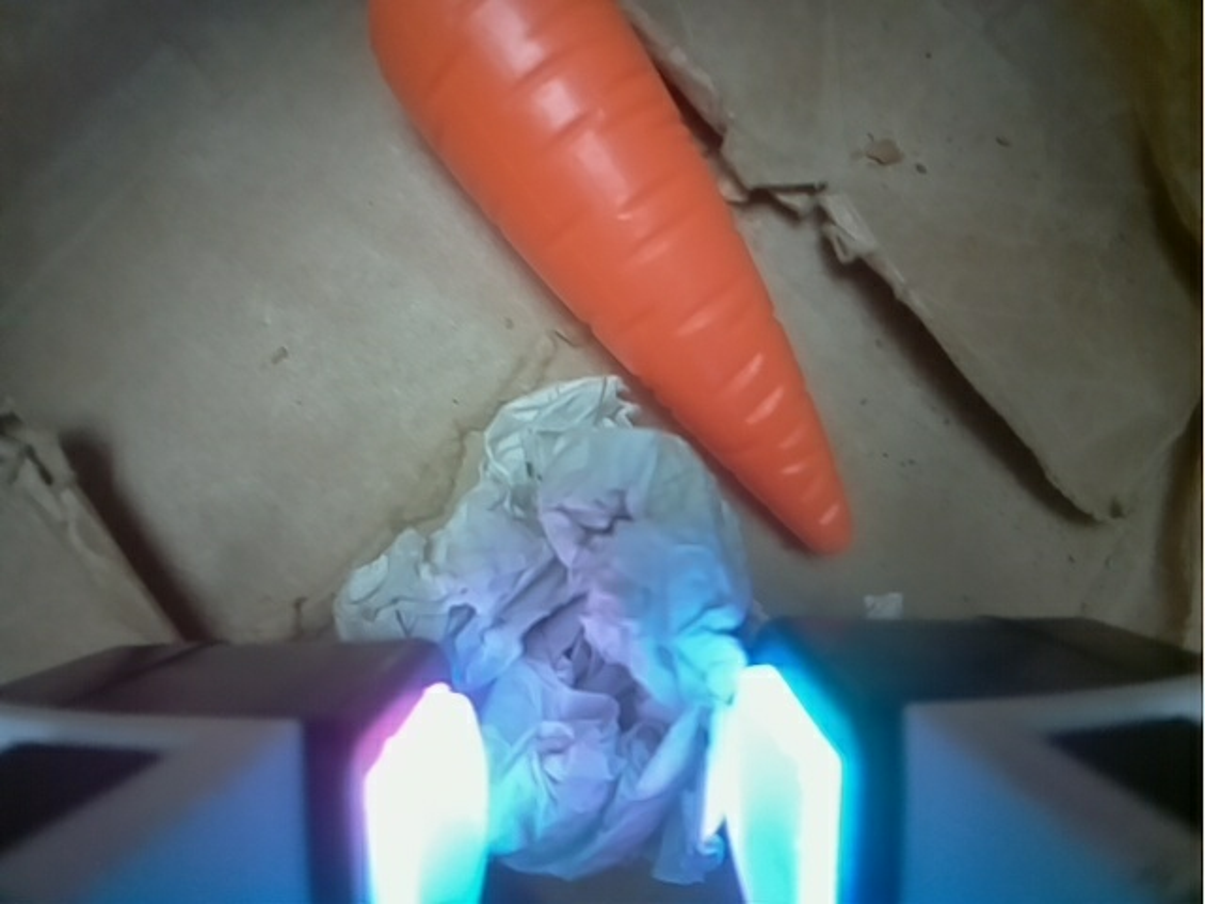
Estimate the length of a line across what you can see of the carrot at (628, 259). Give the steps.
True size ~ 2.3 cm
Edge pixels: (564, 303), (722, 197)
Size in the image = sqrt((722 - 564)**2 + (303 - 197)**2) = 190 px
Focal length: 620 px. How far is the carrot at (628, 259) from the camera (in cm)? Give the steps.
Depth = focal length * true size / size in the image = 620 * 2.3 / 190 = 7.5 cm
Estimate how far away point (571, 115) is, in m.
0.067
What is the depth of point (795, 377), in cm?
7.7
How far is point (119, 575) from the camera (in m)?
0.075
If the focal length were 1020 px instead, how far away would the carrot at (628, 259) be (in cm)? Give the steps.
Depth = focal length * true size / size in the image = 1020 * 2.3 / 190 = 12.3 cm
